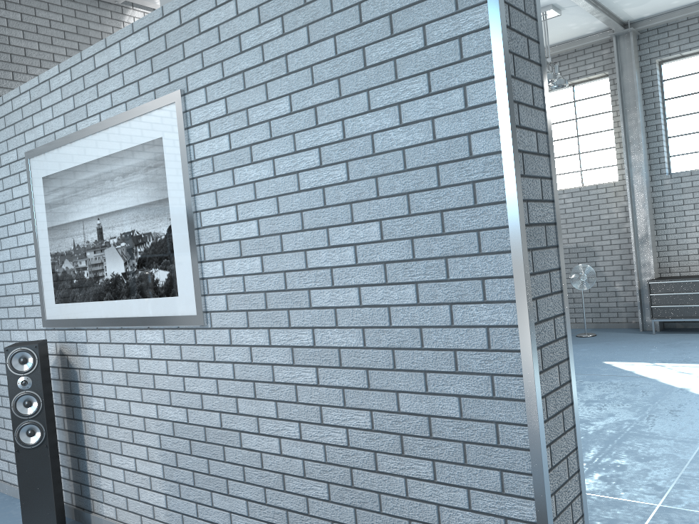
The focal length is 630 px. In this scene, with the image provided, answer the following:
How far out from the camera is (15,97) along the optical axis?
3.71m

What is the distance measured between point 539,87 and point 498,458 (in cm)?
114

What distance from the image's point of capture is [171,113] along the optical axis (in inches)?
108

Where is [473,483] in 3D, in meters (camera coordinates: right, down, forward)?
(0.38, 0.68, 1.94)

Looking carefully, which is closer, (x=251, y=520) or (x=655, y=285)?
(x=251, y=520)

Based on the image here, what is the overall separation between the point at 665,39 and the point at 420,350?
7820 millimetres

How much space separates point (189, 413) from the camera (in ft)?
9.31

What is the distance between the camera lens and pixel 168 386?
2930 millimetres

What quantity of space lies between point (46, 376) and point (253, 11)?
2231mm

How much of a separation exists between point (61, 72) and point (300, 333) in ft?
6.85

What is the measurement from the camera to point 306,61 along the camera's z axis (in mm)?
2257

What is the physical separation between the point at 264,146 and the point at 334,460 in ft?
3.95

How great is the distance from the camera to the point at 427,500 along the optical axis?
80.7 inches

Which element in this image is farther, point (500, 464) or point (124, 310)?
point (124, 310)

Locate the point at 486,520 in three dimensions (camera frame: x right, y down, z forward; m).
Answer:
(0.42, 0.79, 1.92)

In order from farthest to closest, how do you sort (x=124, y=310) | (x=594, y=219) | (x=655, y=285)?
(x=594, y=219) > (x=655, y=285) > (x=124, y=310)

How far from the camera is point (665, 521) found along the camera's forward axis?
285 centimetres

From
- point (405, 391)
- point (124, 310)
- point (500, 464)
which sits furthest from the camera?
point (124, 310)

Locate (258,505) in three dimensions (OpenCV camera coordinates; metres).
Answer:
(-0.37, 1.00, 2.58)

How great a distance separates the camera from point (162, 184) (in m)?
2.83

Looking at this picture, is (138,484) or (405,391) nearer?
(405,391)

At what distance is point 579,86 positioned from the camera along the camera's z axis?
9004 mm

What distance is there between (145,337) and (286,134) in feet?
4.28
